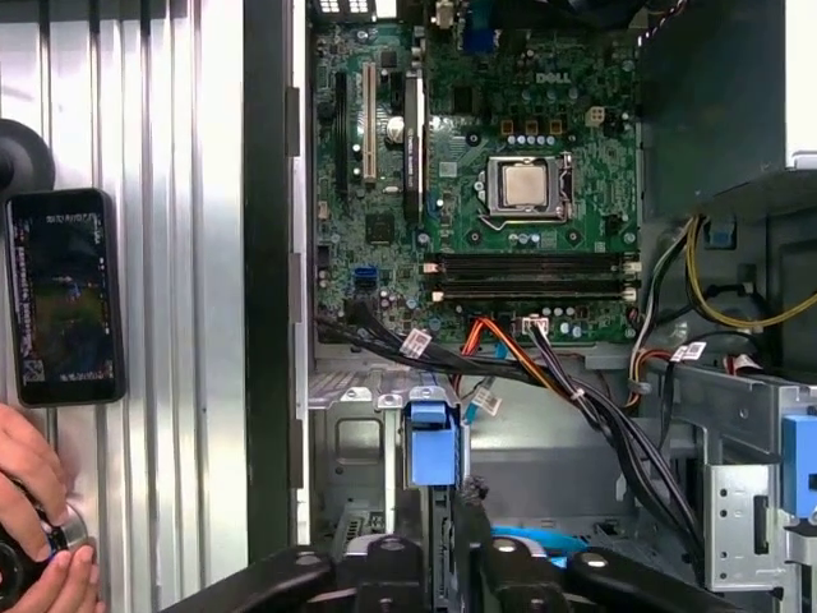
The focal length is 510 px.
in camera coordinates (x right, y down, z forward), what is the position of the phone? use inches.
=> (-10.6, -2.4, 15.2)
